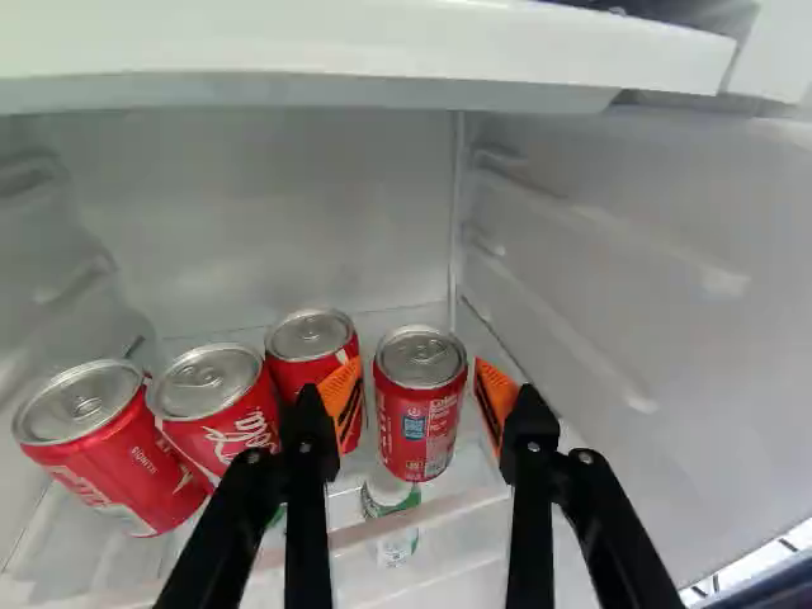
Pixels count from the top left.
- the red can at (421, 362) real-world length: 109 millimeters
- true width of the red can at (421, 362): 50 millimeters
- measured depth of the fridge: 222 millimeters
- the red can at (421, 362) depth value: 176 millimeters
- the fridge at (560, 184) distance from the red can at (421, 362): 168 millimeters
